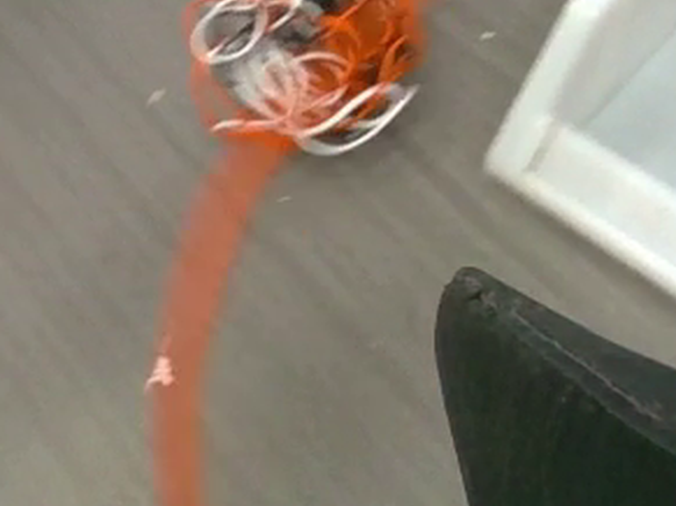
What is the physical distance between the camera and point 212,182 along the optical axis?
1.321 feet

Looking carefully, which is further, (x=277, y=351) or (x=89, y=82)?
(x=89, y=82)

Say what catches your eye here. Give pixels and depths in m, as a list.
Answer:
- white bin (653, 254): 0.341 m

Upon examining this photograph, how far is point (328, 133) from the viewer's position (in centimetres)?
39.4

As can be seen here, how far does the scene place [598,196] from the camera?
0.345 meters

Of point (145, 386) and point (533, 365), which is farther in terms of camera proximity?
point (145, 386)

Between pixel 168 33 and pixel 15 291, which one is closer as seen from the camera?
pixel 15 291

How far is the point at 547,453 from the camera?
11.5cm

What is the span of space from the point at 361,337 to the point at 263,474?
0.060 m

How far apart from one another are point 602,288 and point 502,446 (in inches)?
10.03

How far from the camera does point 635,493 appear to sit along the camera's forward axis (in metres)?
0.096

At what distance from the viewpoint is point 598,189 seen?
34.5 cm

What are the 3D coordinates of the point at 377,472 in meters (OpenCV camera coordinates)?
(0.011, 0.073, 0.353)

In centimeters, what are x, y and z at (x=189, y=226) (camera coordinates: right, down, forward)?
(-6.0, -1.1, 39.5)

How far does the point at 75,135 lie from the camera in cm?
41.7

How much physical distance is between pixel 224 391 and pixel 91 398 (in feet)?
0.165

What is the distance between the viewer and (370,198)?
0.394m

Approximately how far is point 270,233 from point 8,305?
0.108 metres
